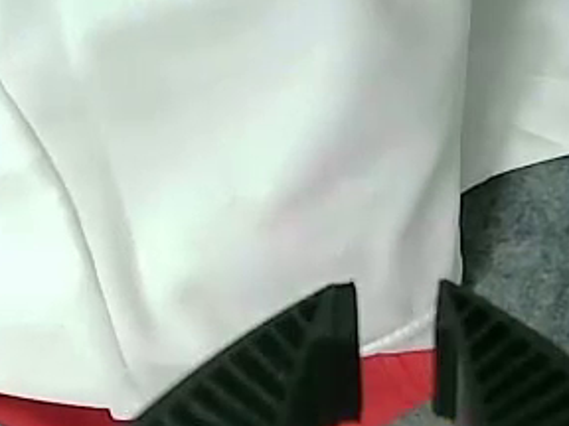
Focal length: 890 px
* **the surface at 109,105 distance from viewpoint:** 8.4 inches.
* **the surface at 398,91 vs the surface at 99,373 farther:** The surface at 99,373.
* **range to the surface at 406,348:** 9.9 inches.
* **distance camera to the surface at 560,215:** 10.0 inches.
* **the surface at 111,131 depth from viewpoint:** 8.6 inches.
* **the surface at 93,286 camera range:** 9.2 inches.
* **range the surface at 109,105 to the surface at 93,286:** 1.9 inches.
